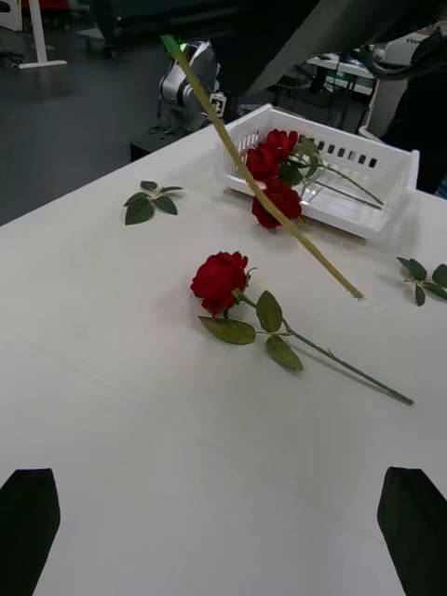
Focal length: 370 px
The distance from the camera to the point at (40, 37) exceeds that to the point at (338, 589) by 338.8 cm.
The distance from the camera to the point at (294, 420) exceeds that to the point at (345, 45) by 21.7 cm.
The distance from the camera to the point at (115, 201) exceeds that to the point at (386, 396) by 22.8 cm.
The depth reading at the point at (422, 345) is 51.5 cm.
